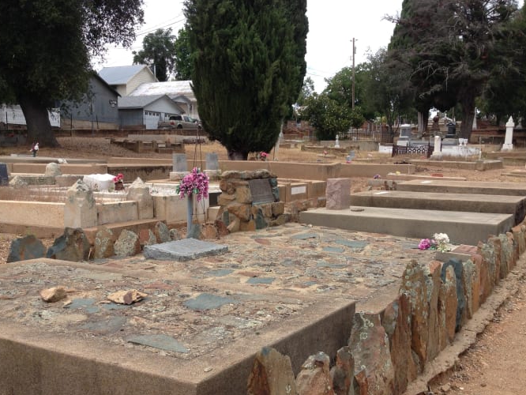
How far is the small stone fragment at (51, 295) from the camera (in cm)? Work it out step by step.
Endpoints: (40, 298), (67, 291)
Real size: about 18.7 cm
Size in pixels = sqrt((67 - 40)^2 + (298 - 291)^2) = 28 px
Focal length: about 570 px
Depth = focal length * real size / size in pixels = 570 * 18.7 / 28 = 380.7 cm
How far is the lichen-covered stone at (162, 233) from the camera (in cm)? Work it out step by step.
Endpoints: (161, 221), (161, 242)
Real size: about 28.2 cm
Size in pixels = 242 - 221 = 21 px
Depth = focal length * real size / size in pixels = 570 * 28.2 / 21 = 765.4 cm
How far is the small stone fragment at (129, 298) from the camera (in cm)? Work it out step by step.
Endpoints: (107, 299), (147, 295)
Real size: about 28.0 cm
Size in pixels = sqrt((147 - 107)^2 + (299 - 295)^2) = 40 px
Depth = focal length * real size / size in pixels = 570 * 28.0 / 40 = 399.0 cm
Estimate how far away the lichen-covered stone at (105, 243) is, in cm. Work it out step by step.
Endpoints: (106, 227), (102, 258)
Real size: about 37.1 cm
Size in pixels = sqrt((106 - 102)^2 + (258 - 227)^2) = 31 px
Depth = focal length * real size / size in pixels = 570 * 37.1 / 31 = 682.2 cm
